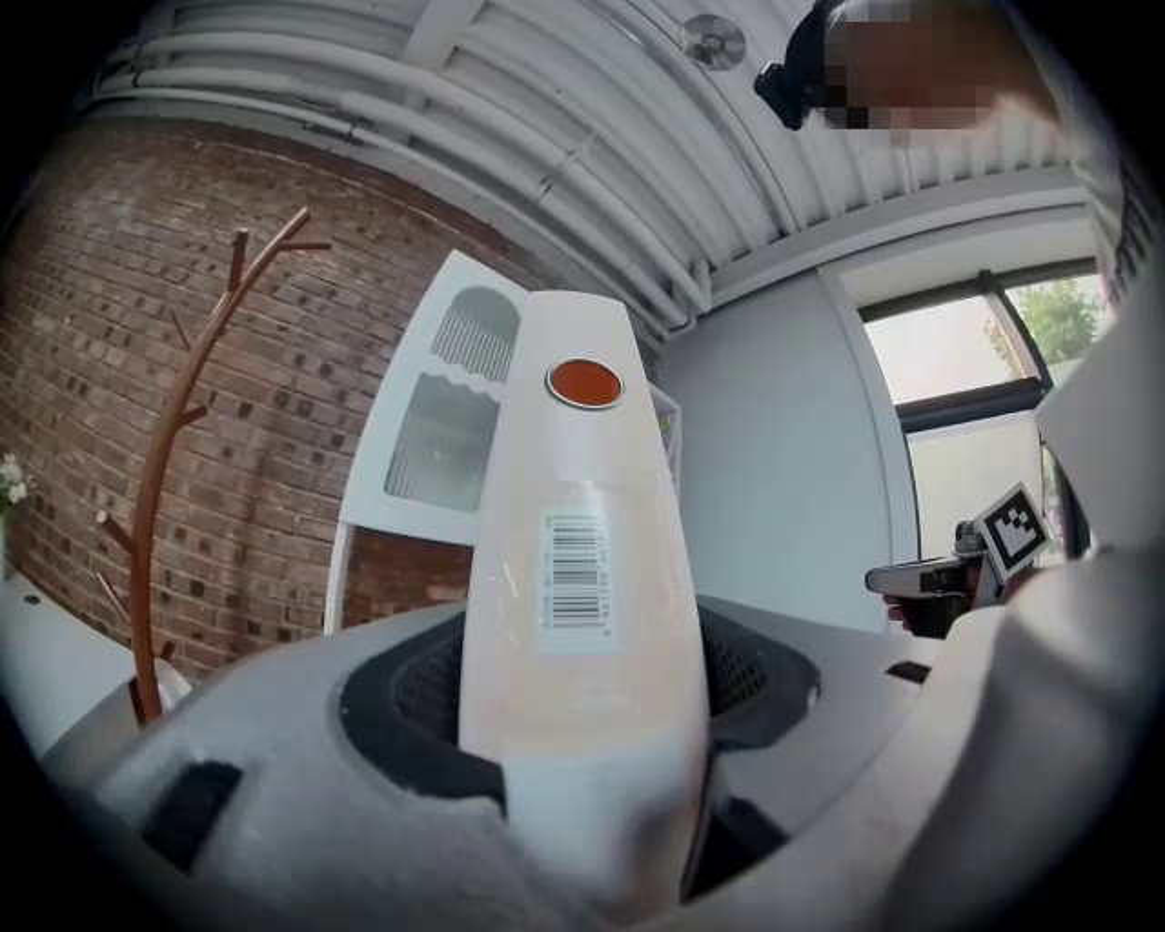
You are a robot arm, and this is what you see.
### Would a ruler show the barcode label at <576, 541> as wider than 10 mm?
yes

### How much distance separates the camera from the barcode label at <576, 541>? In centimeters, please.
8.7 cm

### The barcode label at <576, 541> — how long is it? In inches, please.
1.8 in

